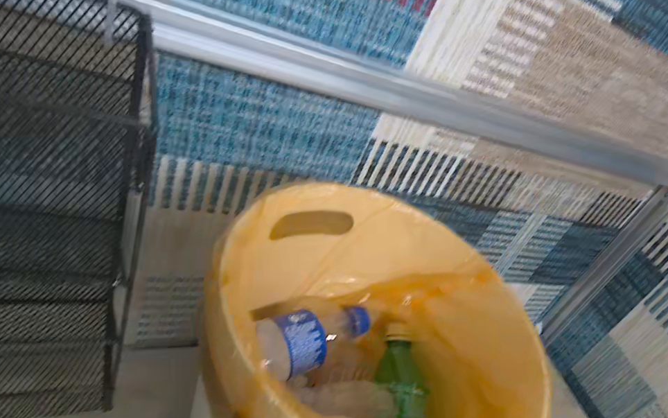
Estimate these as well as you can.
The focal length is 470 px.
Find a green bottle. Give the pixel, then the depth in inches. If something is missing from the image, reply "n/a". Answer: (405, 404), 15 in
Report the depth value at the spot at (590, 371). Round it. Answer: ~33 in.
